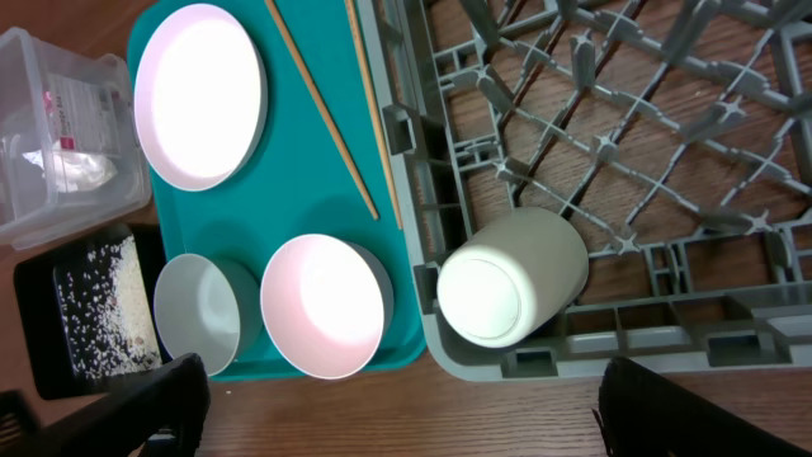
Q: Measure how far the chopstick seen at (350,165) is from the gripper's fingertips. A rough figure will do. Reply in plain English.
A: The distance separating the chopstick seen at (350,165) from the fingertips is 287 mm.
Q: How far would my fingertips travel in a straight line to get to the white cup seen at (514,273)? A rough figure will do. Reply in plain English.
A: From the end effector fingertips to the white cup seen at (514,273) it is 121 mm.
